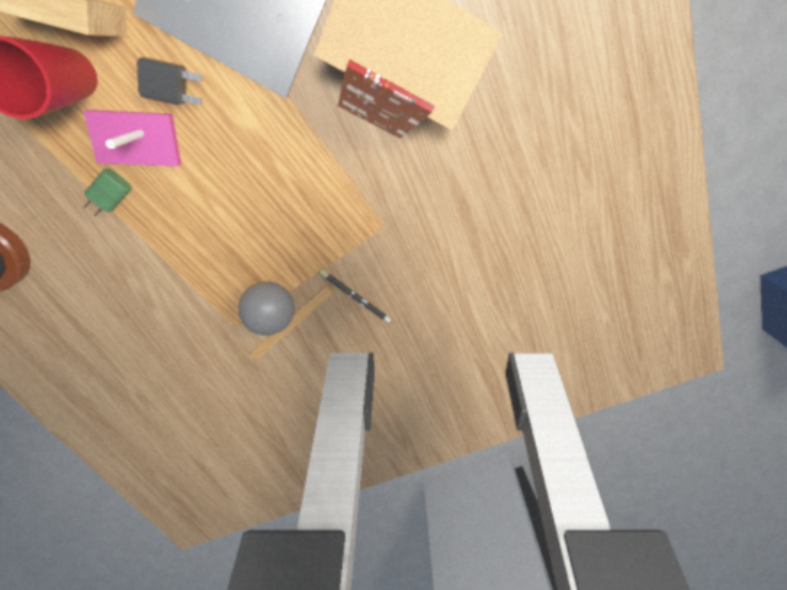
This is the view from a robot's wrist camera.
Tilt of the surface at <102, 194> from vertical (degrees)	90°
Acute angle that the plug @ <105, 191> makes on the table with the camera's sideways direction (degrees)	42°
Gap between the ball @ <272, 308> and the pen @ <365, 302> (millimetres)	42 mm
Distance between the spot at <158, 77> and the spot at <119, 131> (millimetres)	80 mm
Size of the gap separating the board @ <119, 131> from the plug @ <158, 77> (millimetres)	13 mm
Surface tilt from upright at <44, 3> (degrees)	90°
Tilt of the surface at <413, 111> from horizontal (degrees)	70°
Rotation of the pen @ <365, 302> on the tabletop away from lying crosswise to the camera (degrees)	41°
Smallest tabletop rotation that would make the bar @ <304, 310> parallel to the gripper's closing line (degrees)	42°
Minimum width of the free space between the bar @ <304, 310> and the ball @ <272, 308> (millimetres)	15 mm
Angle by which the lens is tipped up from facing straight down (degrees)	28°
